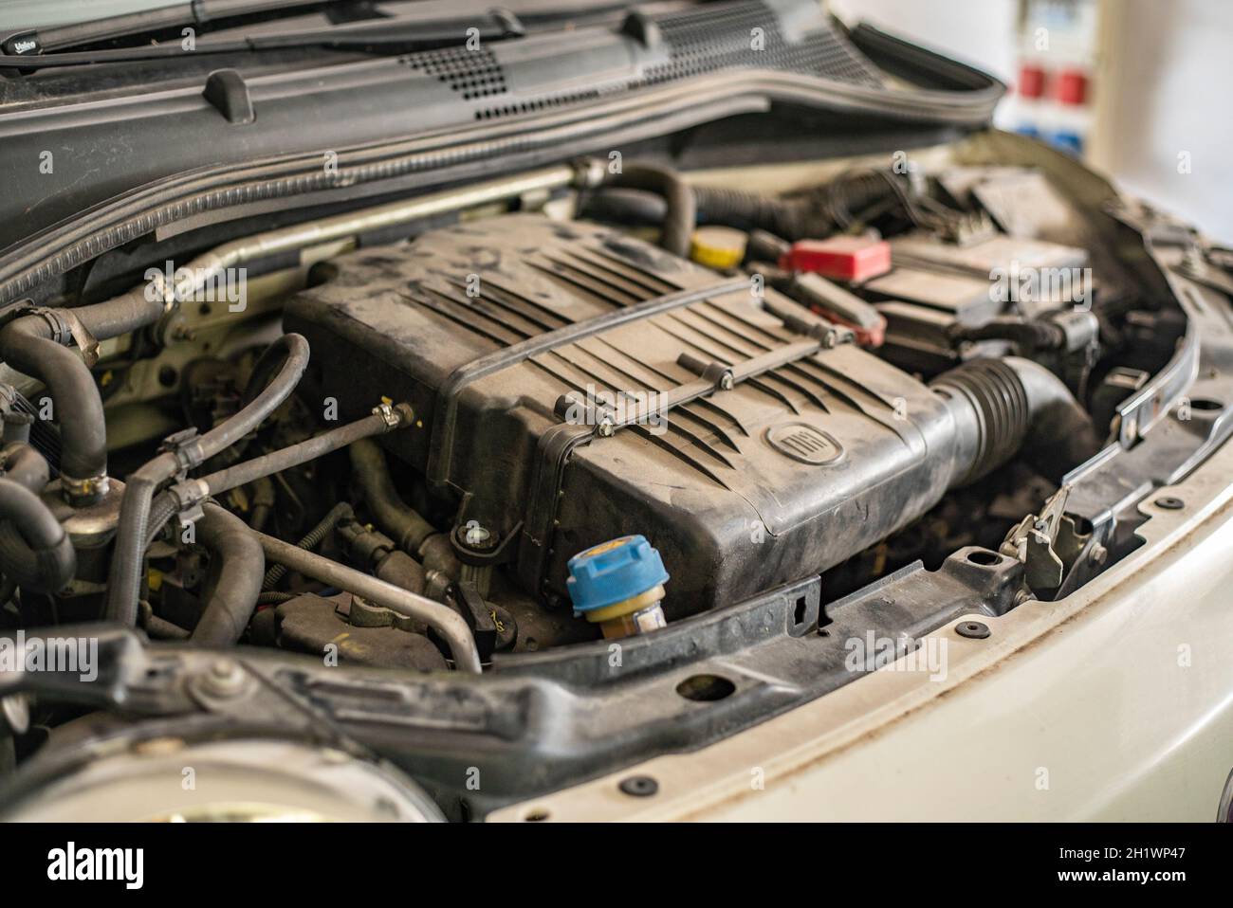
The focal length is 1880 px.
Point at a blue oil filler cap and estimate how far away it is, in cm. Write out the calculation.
Location: (615, 573)
Edge pixels: (567, 589), (658, 555)
Apparent size = sqrt((658 - 567)^2 + (589 - 555)^2) = 97 px
Real size ≈ 6.0 cm
Distance = focal length * real size / apparent size = 1880 * 6.0 / 97 = 116.3 cm
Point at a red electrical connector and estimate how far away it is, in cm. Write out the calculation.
Location: (838, 258)
Edge pixels: (781, 258), (889, 258)
Apparent size = 889 - 781 = 108 px
Real size ≈ 9.4 cm
Distance = focal length * real size / apparent size = 1880 * 9.4 / 108 = 163.6 cm
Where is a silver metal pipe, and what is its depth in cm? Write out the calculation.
Location: (360, 225)
Edge pixels: (164, 291), (575, 169)
Apparent size = sqrt((575 - 164)^2 + (291 - 169)^2) = 429 px
Real size ≈ 33.3 cm
Distance = focal length * real size / apparent size = 1880 * 33.3 / 429 = 145.9 cm
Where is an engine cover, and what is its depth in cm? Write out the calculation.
Location: (625, 402)
Edge pixels: (290, 303), (936, 496)
Apparent size = sqrt((936 - 290)^2 + (496 - 303)^2) = 674 px
Real size ≈ 46.8 cm
Distance = focal length * real size / apparent size = 1880 * 46.8 / 674 = 130.5 cm
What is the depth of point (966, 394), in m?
1.41
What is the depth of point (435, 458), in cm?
129.6
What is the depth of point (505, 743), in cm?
106.1
